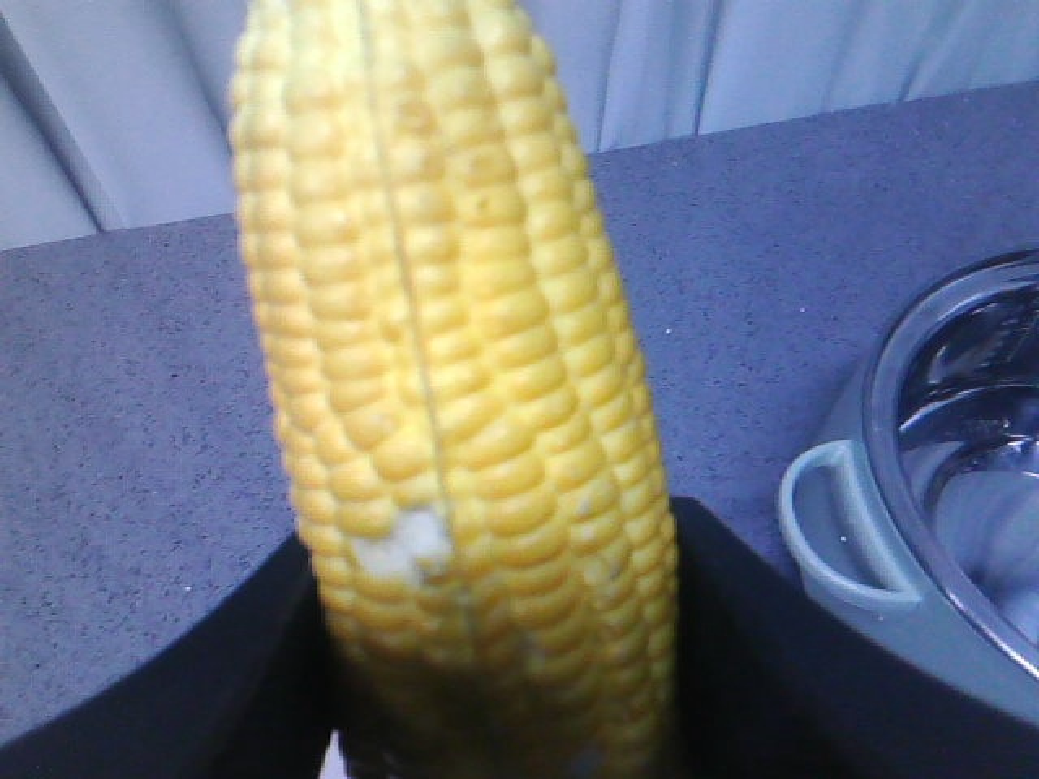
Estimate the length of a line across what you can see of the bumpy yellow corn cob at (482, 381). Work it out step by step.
Real size ≈ 4.3 cm
Opposite edges: (277, 421), (639, 351)
Apparent size = √((639 - 277)² + (421 - 351)²) = 369 px
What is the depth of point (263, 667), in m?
0.075
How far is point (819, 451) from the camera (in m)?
0.344
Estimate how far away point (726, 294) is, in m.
0.559
